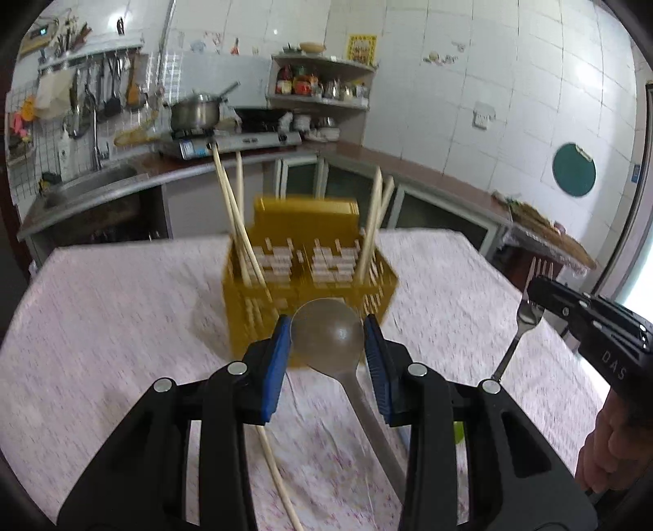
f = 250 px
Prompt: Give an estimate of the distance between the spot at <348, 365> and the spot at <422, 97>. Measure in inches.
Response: about 73.1 in

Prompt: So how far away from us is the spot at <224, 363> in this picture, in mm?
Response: about 255 mm

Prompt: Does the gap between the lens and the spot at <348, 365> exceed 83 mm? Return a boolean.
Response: true

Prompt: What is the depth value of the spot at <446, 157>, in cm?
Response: about 147.7 cm

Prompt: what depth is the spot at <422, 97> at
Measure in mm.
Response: about 1387 mm

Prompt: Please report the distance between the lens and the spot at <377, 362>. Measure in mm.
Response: about 92 mm

